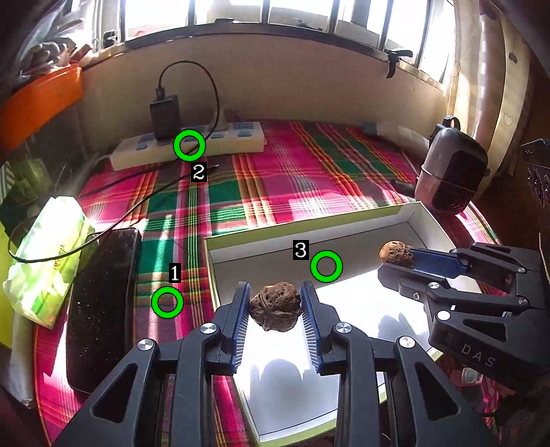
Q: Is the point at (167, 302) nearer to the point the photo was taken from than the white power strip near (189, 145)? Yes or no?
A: Yes.
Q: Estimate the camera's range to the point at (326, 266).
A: Roughly 7.2 inches.
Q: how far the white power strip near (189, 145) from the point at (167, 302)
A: Approximately 8.9 inches.
